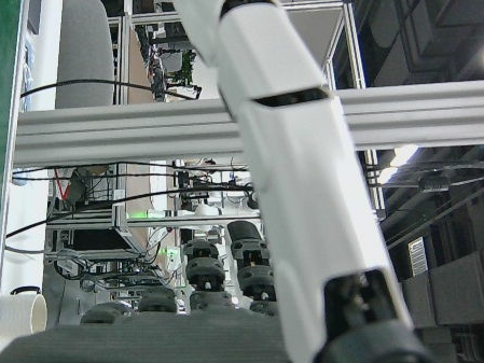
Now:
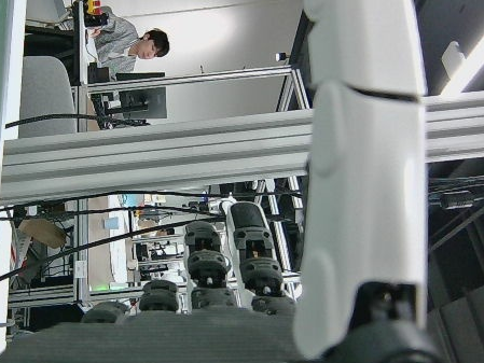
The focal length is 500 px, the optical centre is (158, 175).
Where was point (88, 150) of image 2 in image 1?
[101, 124]
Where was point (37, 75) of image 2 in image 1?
[77, 14]
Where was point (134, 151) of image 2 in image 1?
[140, 127]
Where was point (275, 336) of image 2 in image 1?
on the gripper
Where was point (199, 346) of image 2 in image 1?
on the gripper
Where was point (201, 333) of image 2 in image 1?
on the gripper
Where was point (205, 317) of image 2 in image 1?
on the gripper
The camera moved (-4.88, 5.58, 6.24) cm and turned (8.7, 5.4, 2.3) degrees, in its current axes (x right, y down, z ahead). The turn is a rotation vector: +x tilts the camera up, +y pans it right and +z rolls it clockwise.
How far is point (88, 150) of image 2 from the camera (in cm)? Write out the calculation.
In image 1: (101, 124)
Lens distortion: small
Corrected for the turn = (101, 124) rotated by (-8.7, -5.4, -2.3) degrees = (52, 203)
Disparity in y = 203 - 150 = 53 px
Pixels from centre = 203 - 175 = 28 px
Depth = (focal length * move down - pixels from centre * move ahead) / disparity = (500 * 5.58 - 28 * 6.24) / 53 = (2790 - 174.72) / 53 = 2615.28 / 53 = 49.3 cm
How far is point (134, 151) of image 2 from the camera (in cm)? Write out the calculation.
In image 1: (140, 127)
Lens distortion: small
Corrected for the turn = (140, 127) rotated by (-8.7, -5.4, -2.3) degrees = (92, 205)
Disparity in y = 205 - 151 = 54 px
Pixels from centre = 205 - 175 = 30 px
Depth = (focal length * move down - pixels from centre * move ahead) / disparity = (500 * 5.58 - 30 * 6.24) / 54 = (2790 - 187.2) / 54 = 2602.8 / 54 = 48.2 cm
